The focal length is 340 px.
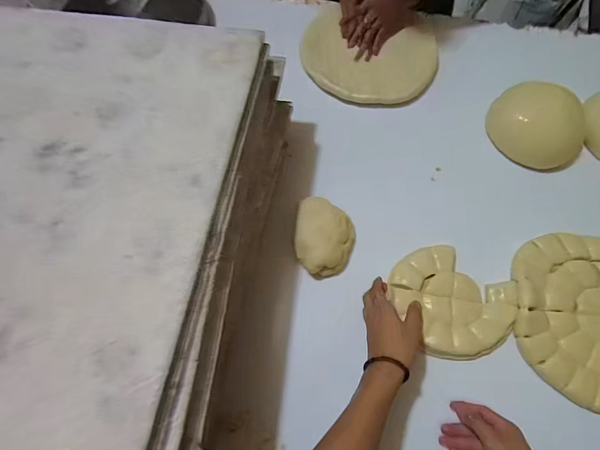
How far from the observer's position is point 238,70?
1.472 ft

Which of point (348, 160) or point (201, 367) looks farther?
point (348, 160)

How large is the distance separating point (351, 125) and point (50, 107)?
1.872 ft

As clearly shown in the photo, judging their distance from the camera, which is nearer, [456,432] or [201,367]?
[201,367]

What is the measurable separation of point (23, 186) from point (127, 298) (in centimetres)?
19.0

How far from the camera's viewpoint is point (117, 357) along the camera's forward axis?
1.075 ft

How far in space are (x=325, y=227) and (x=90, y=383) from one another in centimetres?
35.6

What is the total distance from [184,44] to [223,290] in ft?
1.120

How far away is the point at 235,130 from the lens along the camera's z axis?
417mm

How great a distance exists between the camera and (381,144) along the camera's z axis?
807 millimetres

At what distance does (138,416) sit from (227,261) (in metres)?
0.164

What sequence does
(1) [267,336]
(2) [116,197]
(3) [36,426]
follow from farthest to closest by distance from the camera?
(1) [267,336]
(2) [116,197]
(3) [36,426]

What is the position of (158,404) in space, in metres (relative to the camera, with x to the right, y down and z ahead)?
(-0.126, 0.161, 0.305)

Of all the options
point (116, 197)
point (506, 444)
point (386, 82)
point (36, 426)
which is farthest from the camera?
point (386, 82)

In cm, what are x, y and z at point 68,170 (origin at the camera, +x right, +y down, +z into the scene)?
(-26.2, -6.1, 40.3)

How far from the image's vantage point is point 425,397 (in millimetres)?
493

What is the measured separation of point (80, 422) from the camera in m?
0.309

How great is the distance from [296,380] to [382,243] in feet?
1.199

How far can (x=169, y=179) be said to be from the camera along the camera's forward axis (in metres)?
0.390

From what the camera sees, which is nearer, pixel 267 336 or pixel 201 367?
pixel 201 367

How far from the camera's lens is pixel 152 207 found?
380 mm

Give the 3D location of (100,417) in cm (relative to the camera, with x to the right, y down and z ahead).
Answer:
(-17.9, 17.4, 31.0)

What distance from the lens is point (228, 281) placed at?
384mm
